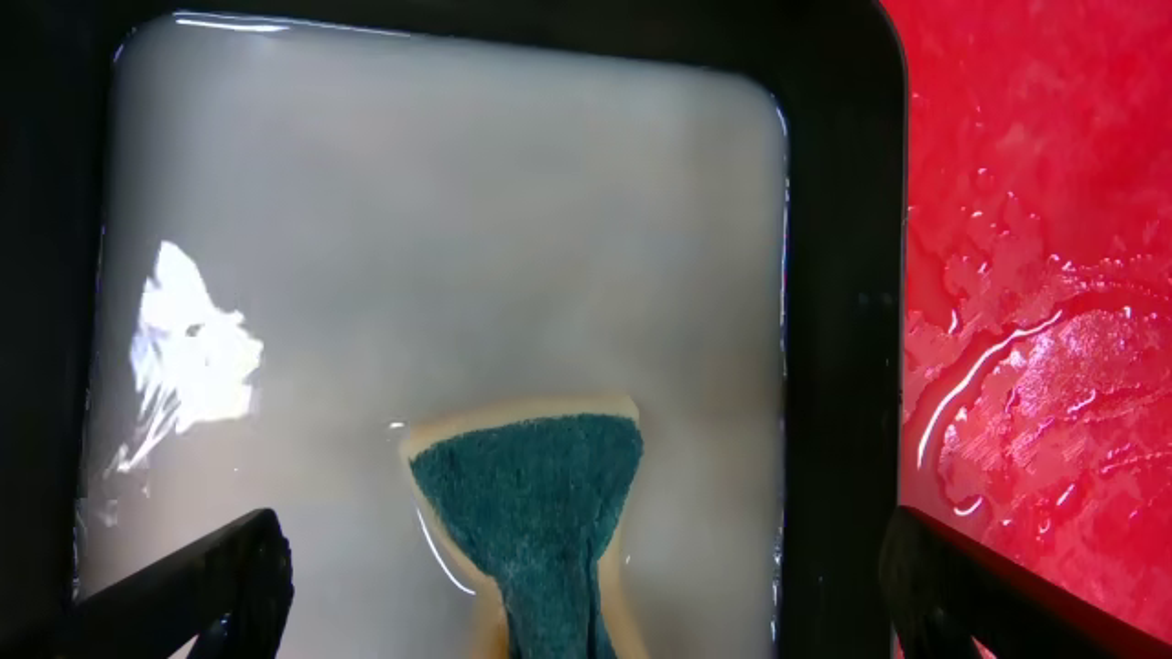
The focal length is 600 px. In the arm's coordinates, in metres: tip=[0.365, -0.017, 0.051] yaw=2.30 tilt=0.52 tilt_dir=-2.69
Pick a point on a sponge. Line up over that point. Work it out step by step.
Sponge: at (522, 465)
Going straight down, the gripper lands at: (565, 508)
Gap right in the picture ~ -0.008 m
Gap up in the picture ~ 0.008 m
Picture right, in the arm's axes = (cos(yaw), sin(yaw)) = (cos(2.30), sin(2.30)) = (-0.666, 0.746)
Picture up, in the arm's axes = (-sin(yaw), cos(yaw)) = (-0.746, -0.666)
Move = gap right * picture right + gap up * picture up = -0.008 * (-0.666, 0.746) + 0.008 * (-0.746, -0.666) = (-0.001, -0.011) m
New position = tip + move = (0.365, -0.017) + (-0.001, -0.011) = (0.364, -0.028) m
Distance to move = sqrt((-0.001)**2 + (-0.011)**2) = 0.011 m
Lined up already (within 0.02 m)? 0.011 < 0.02, so yes
